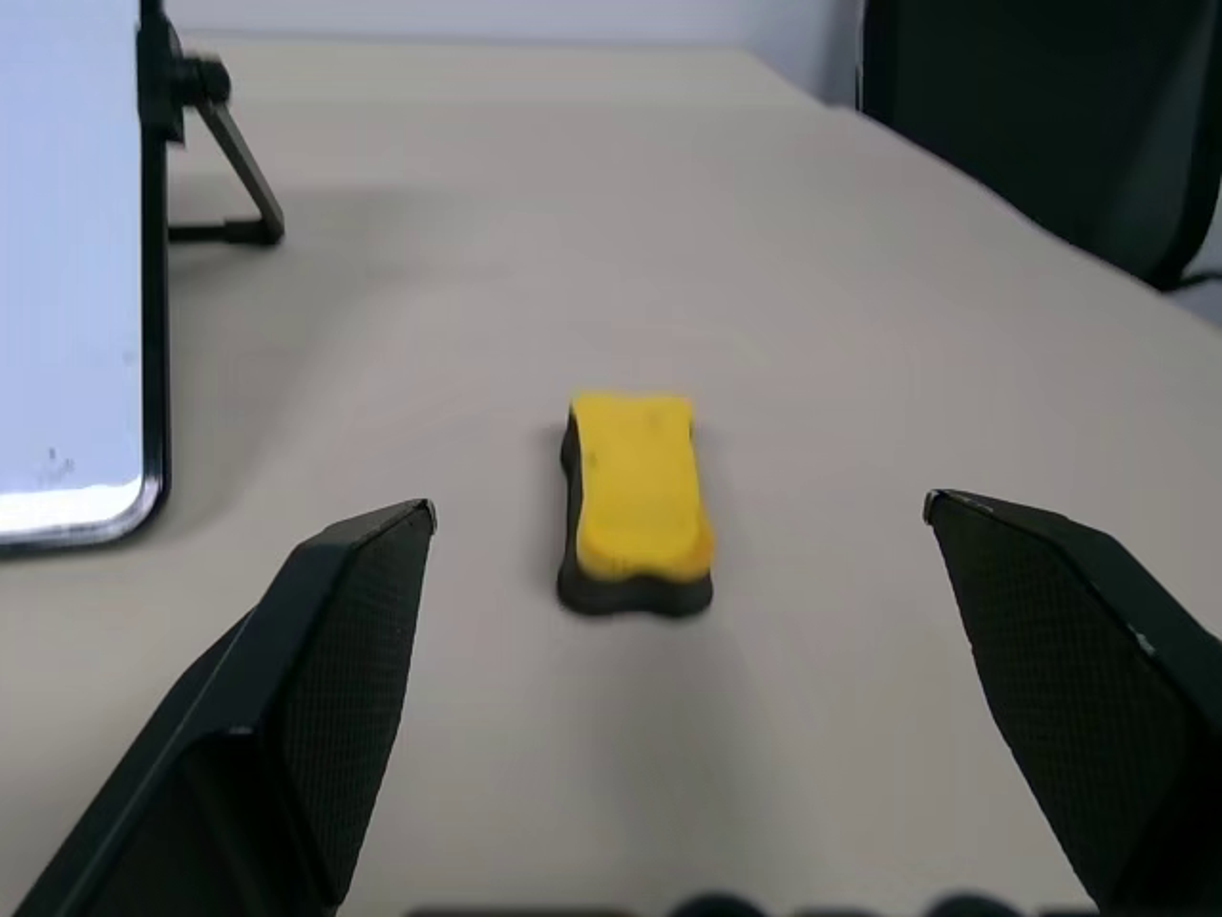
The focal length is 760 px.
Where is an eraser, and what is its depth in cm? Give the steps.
Position in the image: (634, 501)
Endpoints: (567, 503), (703, 506)
Apparent size = √((703 − 567)² + (506 − 503)²) = 136 px
Real size ≈ 3.5 cm
Distance from the camera = focal length × real size / apparent size = 760 × 3.5 / 136 = 19.6 cm
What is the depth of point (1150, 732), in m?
0.063
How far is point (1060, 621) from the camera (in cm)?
7.4
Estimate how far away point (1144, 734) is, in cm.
6.3
